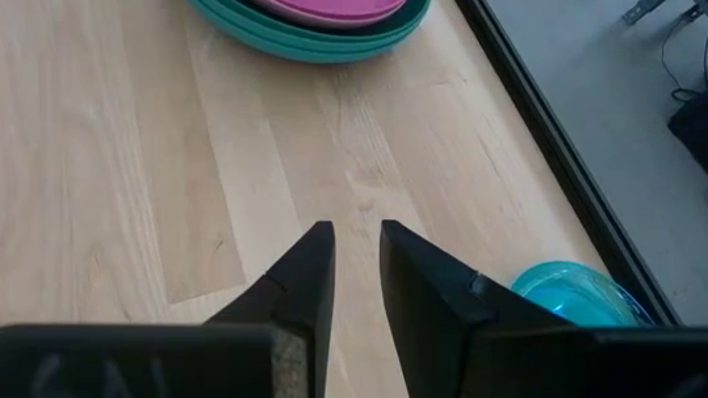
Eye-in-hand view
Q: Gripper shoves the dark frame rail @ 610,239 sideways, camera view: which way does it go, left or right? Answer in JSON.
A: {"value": "right"}
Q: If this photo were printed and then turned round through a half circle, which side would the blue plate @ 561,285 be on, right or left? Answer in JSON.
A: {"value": "left"}
